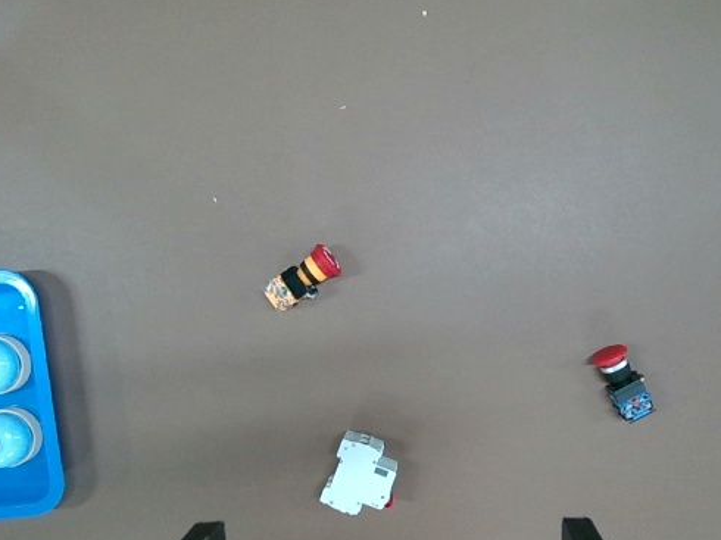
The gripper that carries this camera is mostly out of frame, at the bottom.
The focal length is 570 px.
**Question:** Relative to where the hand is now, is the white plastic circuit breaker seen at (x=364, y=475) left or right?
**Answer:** left

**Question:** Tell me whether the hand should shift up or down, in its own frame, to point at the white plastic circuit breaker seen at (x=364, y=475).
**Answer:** down

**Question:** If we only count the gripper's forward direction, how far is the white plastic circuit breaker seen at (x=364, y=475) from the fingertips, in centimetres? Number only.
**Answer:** 41.9

